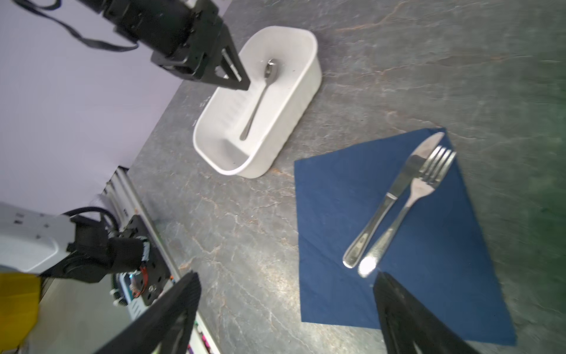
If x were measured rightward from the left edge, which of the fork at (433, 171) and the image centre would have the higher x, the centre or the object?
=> the object
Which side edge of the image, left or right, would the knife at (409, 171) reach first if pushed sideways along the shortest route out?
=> right
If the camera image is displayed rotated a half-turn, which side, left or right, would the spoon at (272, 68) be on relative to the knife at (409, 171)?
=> right
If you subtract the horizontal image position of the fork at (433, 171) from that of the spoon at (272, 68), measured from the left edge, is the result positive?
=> no
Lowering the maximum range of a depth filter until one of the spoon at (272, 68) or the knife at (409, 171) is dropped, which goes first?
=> the spoon
